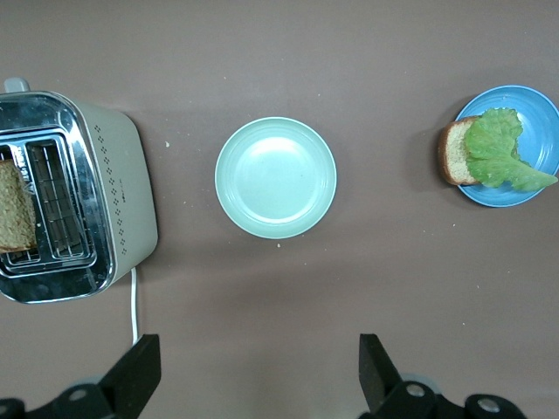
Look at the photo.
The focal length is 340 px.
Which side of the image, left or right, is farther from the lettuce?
Left.
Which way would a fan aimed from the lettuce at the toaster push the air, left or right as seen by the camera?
Left.
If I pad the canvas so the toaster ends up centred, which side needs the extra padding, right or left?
Left.
